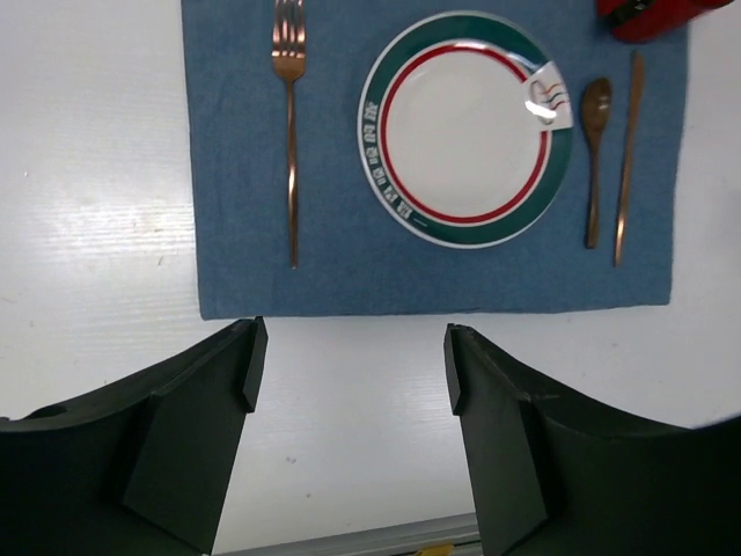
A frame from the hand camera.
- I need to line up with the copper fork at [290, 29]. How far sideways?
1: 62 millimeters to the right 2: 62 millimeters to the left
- 2: 62 millimeters to the left
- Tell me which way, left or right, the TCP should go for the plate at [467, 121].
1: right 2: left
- 1: right
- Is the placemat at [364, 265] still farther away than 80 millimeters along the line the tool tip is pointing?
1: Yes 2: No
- 1: Yes
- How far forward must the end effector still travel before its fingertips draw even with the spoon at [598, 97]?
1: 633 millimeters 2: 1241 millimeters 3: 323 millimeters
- 3: 323 millimeters
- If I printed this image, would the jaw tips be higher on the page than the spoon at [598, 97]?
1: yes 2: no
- 2: no
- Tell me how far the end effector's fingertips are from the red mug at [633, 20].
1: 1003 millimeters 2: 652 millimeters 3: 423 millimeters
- 3: 423 millimeters
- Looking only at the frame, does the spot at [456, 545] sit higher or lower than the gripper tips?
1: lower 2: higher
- 1: lower
